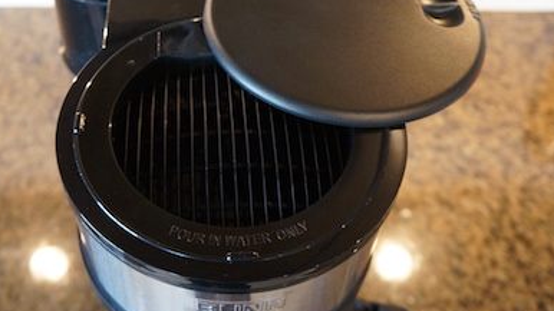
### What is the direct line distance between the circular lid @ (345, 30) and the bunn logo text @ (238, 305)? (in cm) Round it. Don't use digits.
fifteen centimetres

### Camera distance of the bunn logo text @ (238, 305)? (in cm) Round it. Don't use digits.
forty-nine centimetres

